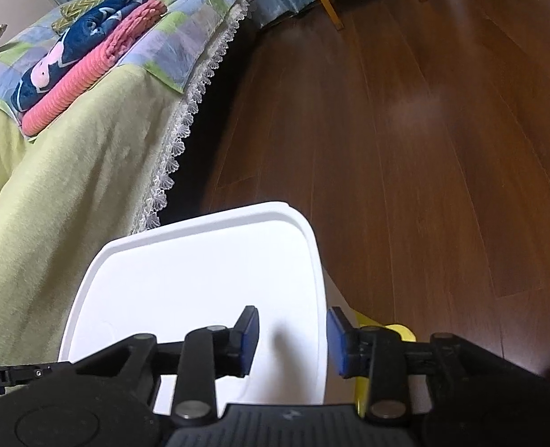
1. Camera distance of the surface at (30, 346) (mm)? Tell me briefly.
From the viewpoint of this photo, the surface at (30, 346) is 390 millimeters away.
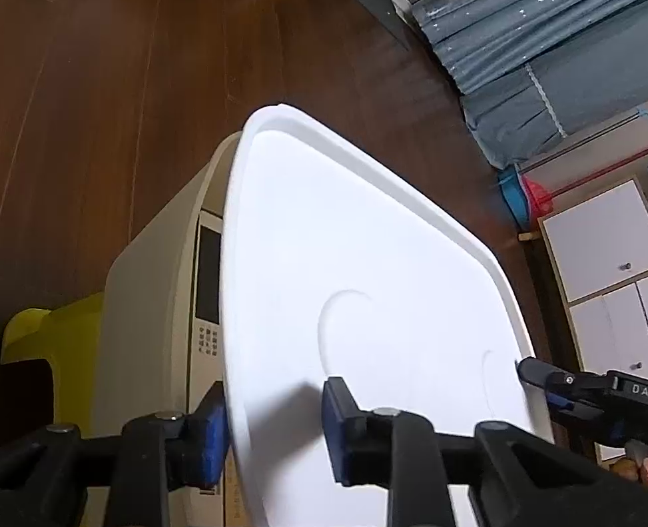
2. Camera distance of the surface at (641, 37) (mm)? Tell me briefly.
From the viewpoint of this photo, the surface at (641, 37) is 1622 millimeters away.
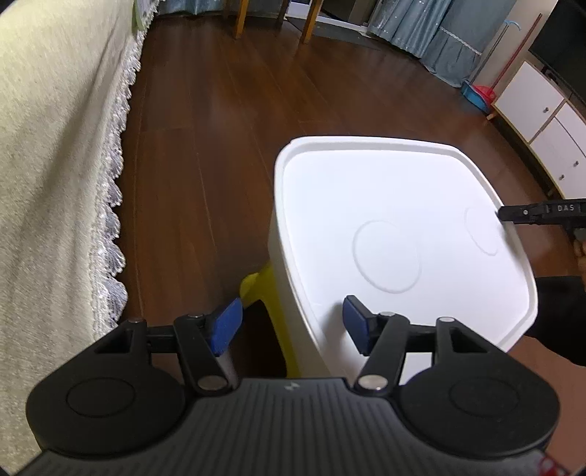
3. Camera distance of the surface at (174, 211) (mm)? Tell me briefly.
From the viewpoint of this photo, the surface at (174, 211) is 507 millimeters away.
